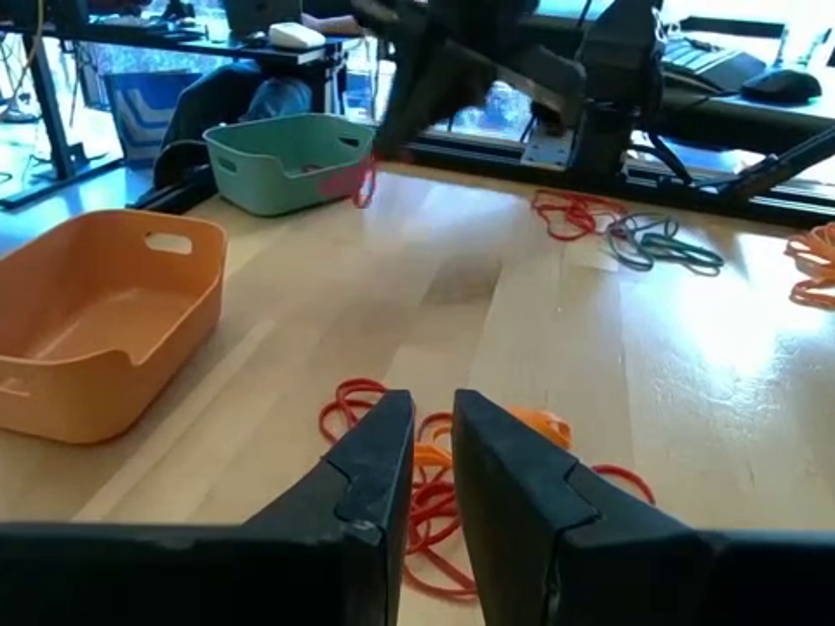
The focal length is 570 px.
Q: Where would the teal basket seen at (273, 159) land, top or bottom, once the image is given a quarter-turn counterclockwise?
A: bottom
Q: For the teal basket seen at (273, 159) to come late in a sideways sweep across the picture, which side should the sweep start on, right or left?
A: right
